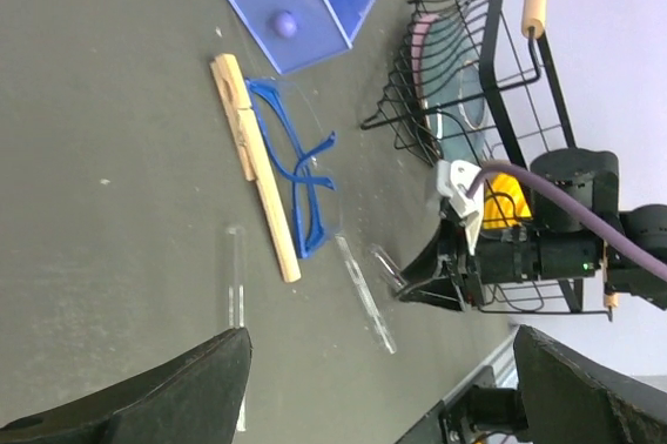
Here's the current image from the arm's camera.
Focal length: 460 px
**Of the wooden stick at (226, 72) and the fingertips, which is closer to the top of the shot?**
The wooden stick at (226, 72).

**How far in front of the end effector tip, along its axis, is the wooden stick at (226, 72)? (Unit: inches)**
9.7in.

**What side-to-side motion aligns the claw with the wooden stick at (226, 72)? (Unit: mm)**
Left by 114mm.

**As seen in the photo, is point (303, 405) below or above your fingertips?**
Below.

